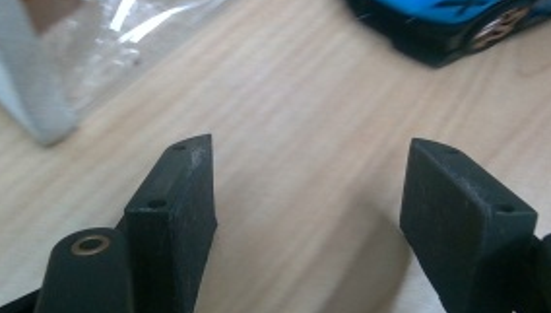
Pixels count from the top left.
Prompt: What is the true 3D distance from the spot at pixel (200,43) to the spot at pixel (526,102)?
1. 18.1 centimetres
2. 10.3 centimetres
3. 31.8 centimetres
Response: 2

Prompt: The spot at pixel (451,123) to the spot at pixel (8,30), how far?
1. 11.5 centimetres
2. 20.9 centimetres
Response: 1

Prompt: Going by depth from the camera, is the spot at pixel (26,2) the nearer one relative to the spot at pixel (451,123)?
1. Yes
2. No
Response: 1

Prompt: Which one is more distant from the lens: the spot at pixel (200,43) or the spot at pixel (8,30)?
1. the spot at pixel (8,30)
2. the spot at pixel (200,43)
Response: 2

Prompt: Compare the depth of the spot at pixel (526,102) and the spot at pixel (41,14). Which is farther?
1. the spot at pixel (526,102)
2. the spot at pixel (41,14)
Response: 1

Prompt: So how far away from us is the spot at pixel (499,24) in this picture?
1. 19.8 centimetres
2. 12.9 centimetres
3. 30.3 centimetres
Response: 2

